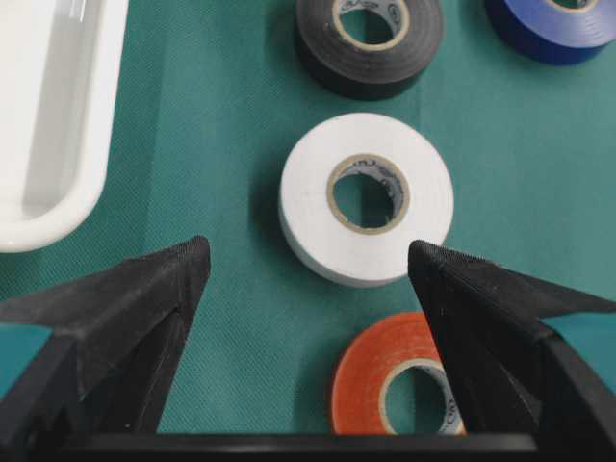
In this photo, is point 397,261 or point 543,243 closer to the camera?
point 397,261

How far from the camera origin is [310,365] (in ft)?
0.853

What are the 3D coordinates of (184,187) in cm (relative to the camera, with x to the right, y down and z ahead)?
(-5.1, -1.8, 27.3)

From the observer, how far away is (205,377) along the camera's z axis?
25.3 centimetres

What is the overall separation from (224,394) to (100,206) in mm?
96

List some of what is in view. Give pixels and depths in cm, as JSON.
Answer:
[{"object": "white tape", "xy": [308, 206], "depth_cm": 26.1}, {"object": "red-orange tape", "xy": [388, 377], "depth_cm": 24.5}]

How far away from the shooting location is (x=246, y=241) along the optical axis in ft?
0.889

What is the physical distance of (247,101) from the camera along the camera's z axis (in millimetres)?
289

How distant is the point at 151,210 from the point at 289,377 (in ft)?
0.307

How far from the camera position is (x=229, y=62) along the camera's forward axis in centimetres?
29.3

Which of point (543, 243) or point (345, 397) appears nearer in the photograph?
point (345, 397)

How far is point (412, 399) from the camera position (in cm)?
26.0

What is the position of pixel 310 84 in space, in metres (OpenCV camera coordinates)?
(0.006, -0.069, 0.296)

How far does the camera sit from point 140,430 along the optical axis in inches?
4.88

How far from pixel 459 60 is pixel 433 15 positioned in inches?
1.14

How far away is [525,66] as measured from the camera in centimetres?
31.4

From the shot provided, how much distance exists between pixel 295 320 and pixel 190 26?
0.490 feet

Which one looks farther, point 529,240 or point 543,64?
point 543,64
